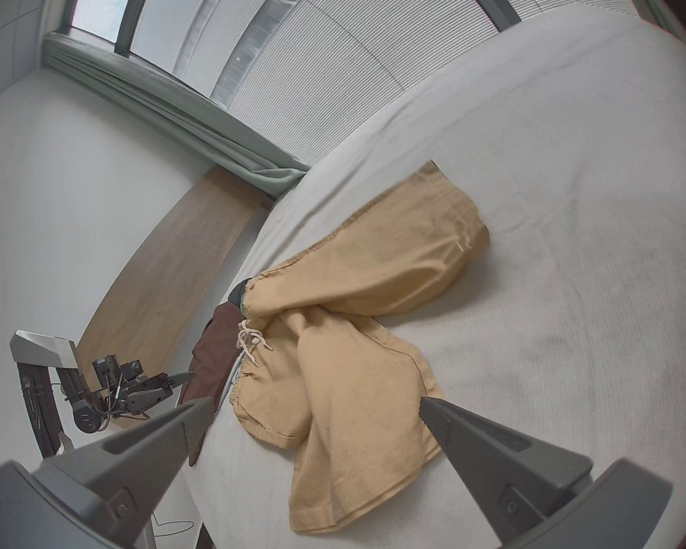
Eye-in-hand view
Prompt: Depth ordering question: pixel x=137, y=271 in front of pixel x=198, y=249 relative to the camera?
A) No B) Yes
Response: B)

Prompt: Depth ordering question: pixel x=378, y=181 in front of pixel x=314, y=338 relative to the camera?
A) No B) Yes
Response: A)

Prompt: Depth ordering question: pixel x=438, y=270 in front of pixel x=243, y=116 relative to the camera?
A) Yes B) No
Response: A)

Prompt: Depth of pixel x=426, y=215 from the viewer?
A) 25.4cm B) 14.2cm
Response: A)

